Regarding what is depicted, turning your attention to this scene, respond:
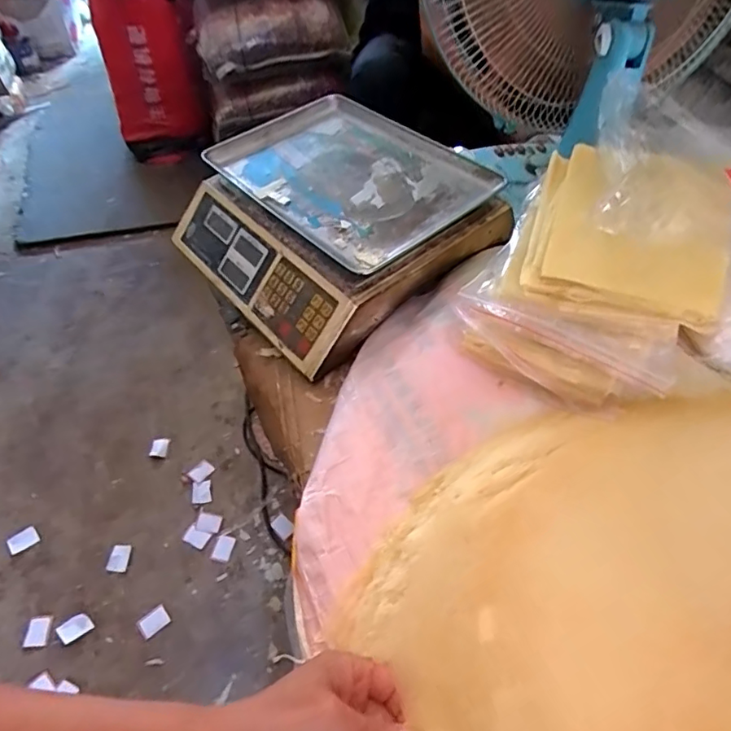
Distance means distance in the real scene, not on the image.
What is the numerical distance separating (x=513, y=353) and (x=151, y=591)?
750 millimetres

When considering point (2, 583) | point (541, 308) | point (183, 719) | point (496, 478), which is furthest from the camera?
point (2, 583)

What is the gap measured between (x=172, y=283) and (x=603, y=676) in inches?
50.11

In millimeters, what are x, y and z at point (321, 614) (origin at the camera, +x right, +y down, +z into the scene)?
(-34, 189, 396)

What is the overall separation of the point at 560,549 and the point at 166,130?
5.761ft

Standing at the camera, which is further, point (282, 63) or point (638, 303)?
point (282, 63)

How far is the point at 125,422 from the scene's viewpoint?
108.5 centimetres

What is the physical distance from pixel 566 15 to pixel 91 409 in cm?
110.8

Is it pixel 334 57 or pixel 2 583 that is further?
pixel 334 57

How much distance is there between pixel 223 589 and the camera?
90.0 cm

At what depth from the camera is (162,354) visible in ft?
3.912

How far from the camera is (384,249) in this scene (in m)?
0.566

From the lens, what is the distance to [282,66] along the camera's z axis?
143.8 centimetres

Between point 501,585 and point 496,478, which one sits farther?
point 496,478

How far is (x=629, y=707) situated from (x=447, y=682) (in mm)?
110

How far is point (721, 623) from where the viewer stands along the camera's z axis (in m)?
0.349

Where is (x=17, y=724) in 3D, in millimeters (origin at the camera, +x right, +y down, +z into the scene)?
(-182, 187, 272)

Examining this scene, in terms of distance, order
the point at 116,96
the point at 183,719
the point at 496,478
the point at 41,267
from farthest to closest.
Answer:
the point at 116,96 > the point at 41,267 > the point at 496,478 > the point at 183,719

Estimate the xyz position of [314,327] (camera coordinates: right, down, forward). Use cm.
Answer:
(-5.7, -4.2, 58.0)

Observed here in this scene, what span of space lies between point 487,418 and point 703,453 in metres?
0.177

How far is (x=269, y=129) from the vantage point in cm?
73.1

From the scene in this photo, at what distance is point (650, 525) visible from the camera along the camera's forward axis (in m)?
0.389

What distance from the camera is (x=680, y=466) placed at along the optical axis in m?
0.421
